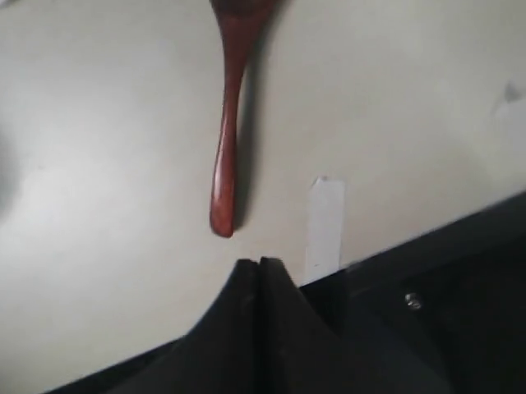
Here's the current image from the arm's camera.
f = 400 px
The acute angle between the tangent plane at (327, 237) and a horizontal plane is 1 deg.
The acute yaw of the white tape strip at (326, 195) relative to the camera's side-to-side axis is 90 deg.
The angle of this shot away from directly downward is 28 deg.
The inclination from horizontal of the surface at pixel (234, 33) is 3 deg.
